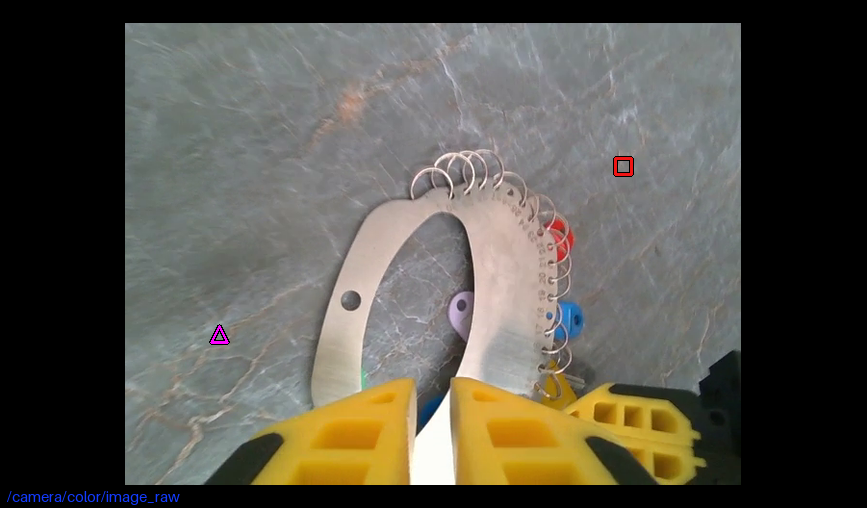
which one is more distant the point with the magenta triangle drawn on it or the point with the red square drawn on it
the point with the red square drawn on it

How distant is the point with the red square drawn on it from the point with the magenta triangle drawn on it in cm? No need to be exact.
roughly 27 centimeters

